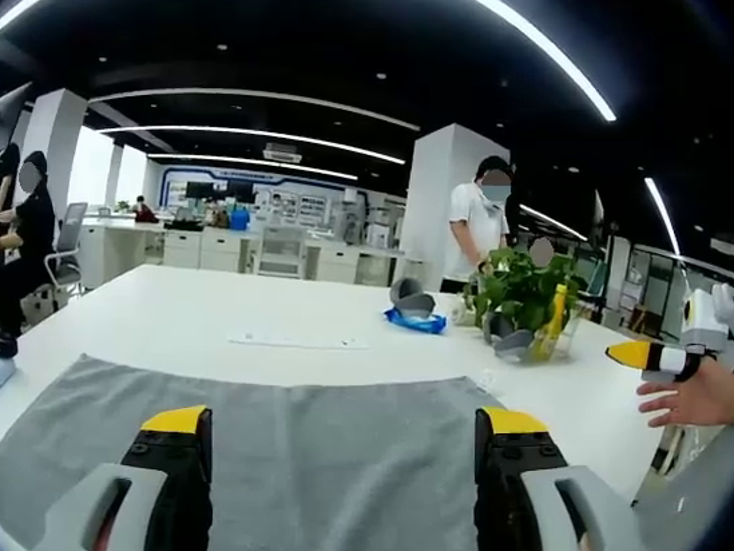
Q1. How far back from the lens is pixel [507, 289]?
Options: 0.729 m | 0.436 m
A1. 0.729 m

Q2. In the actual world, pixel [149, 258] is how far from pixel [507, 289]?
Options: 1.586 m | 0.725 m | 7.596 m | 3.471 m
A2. 3.471 m

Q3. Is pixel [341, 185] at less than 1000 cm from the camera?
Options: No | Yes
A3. Yes

